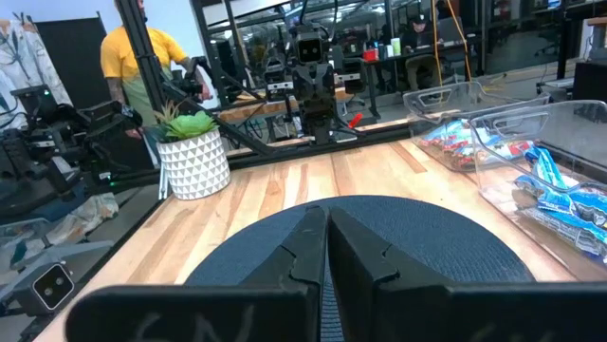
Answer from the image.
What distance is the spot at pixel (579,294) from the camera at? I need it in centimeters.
3.5 cm

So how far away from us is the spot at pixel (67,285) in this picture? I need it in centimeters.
39.6 cm

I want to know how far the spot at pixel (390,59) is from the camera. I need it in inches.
162.1 in

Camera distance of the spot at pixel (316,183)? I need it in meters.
0.603 m

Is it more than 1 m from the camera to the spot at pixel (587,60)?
yes

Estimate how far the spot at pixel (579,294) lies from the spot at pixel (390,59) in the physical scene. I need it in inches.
176.7 in

